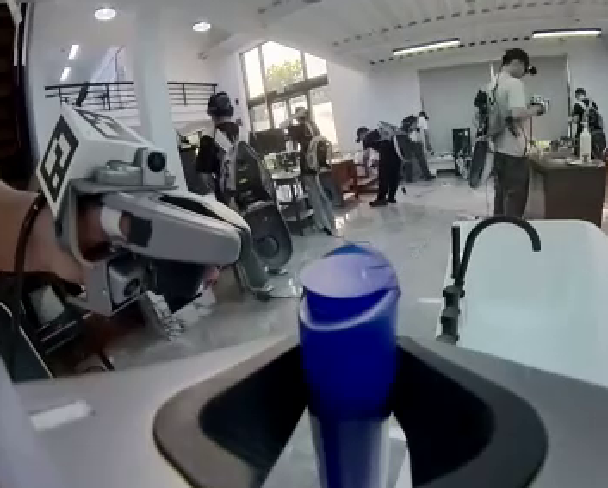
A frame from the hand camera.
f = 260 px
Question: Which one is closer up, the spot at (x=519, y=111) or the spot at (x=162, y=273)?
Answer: spot at (x=162, y=273)

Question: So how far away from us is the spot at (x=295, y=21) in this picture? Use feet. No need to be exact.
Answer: 10

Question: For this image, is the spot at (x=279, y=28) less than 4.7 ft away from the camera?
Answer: No

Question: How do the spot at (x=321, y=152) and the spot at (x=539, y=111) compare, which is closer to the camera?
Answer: spot at (x=539, y=111)

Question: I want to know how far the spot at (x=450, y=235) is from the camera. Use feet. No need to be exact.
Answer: 8

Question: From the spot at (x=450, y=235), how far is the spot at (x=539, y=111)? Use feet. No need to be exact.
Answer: 5

